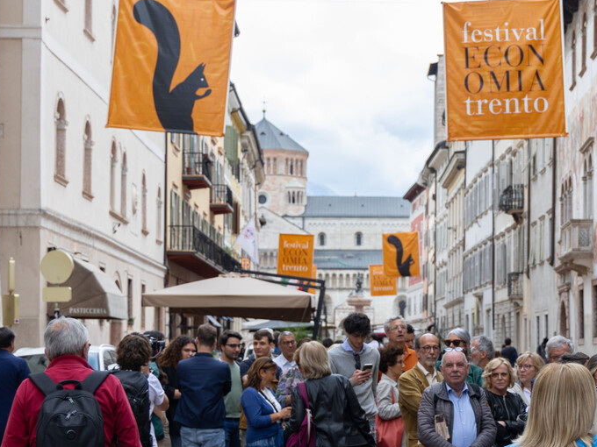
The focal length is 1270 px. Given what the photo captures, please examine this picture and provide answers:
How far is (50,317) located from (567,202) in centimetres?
1581

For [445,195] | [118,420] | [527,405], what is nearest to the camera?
[118,420]

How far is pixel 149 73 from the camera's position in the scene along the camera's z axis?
16.5 m

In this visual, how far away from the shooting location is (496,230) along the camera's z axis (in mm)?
50559

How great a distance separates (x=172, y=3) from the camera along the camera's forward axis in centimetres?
1650

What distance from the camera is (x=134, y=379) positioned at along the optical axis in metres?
10.7

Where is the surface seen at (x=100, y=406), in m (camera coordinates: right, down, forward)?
(-1.01, 0.94, 6.59)

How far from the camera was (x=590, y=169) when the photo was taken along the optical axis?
3124 centimetres

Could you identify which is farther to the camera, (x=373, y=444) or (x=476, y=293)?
(x=476, y=293)

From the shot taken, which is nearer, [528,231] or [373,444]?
[373,444]

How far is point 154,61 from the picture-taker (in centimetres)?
1649

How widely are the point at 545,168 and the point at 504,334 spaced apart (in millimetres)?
10982

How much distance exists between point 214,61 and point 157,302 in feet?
14.0

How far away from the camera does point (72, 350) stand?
6770mm

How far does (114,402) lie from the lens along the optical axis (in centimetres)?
665

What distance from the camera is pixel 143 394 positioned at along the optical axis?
35.3ft

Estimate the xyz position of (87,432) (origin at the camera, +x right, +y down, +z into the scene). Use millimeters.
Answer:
(-1049, 1043, 6396)

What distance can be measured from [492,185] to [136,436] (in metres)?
45.6

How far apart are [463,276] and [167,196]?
86.5 ft

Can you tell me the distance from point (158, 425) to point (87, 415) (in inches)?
250

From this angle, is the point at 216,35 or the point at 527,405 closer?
the point at 527,405

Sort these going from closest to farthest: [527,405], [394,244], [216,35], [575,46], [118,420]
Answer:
[118,420] < [527,405] < [216,35] < [575,46] < [394,244]

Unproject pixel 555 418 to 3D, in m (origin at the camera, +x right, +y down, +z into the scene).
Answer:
(1.03, 0.78, 5.02)
